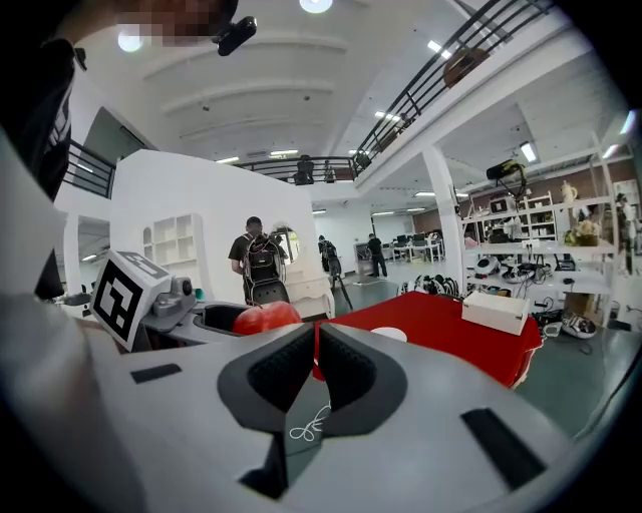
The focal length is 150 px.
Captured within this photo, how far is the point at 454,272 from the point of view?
5.822 ft

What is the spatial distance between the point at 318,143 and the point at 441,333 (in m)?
7.655

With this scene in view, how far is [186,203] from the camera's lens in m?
1.779

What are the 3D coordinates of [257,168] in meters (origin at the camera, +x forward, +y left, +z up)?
(3.773, 1.740, 2.343)

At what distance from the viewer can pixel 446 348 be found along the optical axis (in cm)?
35.2

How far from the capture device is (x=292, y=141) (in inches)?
224.58

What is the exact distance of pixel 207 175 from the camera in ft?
6.119

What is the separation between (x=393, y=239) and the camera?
251.77 inches

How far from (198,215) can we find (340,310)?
8.859ft

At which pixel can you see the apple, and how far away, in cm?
(266, 318), 16.4 cm

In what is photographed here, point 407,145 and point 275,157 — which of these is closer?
point 407,145

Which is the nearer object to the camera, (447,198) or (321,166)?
(447,198)

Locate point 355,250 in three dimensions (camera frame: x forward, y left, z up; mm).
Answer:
(5152, -1251, 42)

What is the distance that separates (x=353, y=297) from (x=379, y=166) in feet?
9.454

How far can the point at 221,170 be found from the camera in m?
1.938

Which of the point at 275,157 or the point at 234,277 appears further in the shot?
the point at 275,157

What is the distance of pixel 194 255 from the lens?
6.005 feet

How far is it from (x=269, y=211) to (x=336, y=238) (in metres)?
3.205
